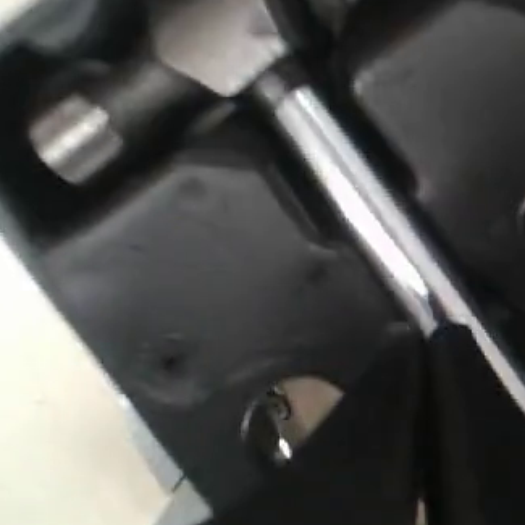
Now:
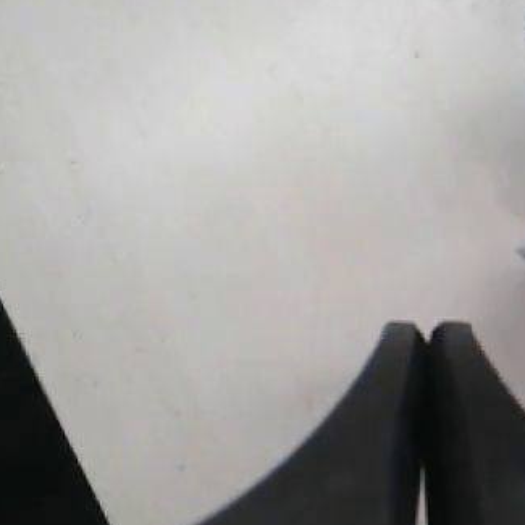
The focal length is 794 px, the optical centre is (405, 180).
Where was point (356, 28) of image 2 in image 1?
[0, 408]
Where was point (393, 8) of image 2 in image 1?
[28, 392]
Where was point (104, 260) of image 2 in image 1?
out of view
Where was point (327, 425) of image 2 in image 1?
on the gripper
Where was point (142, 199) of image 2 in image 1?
out of view
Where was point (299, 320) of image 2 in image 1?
out of view
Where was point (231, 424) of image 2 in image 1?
out of view
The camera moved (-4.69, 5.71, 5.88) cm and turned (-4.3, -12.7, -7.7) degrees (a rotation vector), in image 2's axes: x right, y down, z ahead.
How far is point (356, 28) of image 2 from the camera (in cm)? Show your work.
Match in image 1: (0, 408)
Lens distortion: too large to triangulate
Estimated depth ≈ 15.0 cm
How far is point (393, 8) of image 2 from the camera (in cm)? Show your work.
Match in image 1: (28, 392)
Lens distortion: small
With the camera's turn undone = (28, 392) rotated by (4.3, 12.7, 7.7) degrees = (211, 279)
Disparity in y = 279 − 8 = 271 px
Pixels from centre = 279 − 180 = 99 px
Depth = (focal length × move down − pixels from centre × move ahead) ÷ disparity = (794 × 5.71 − 99 × 5.88) ÷ 271 = (4533.74 − 582.12) ÷ 271 = 3951.62 ÷ 271 = 14.6 cm
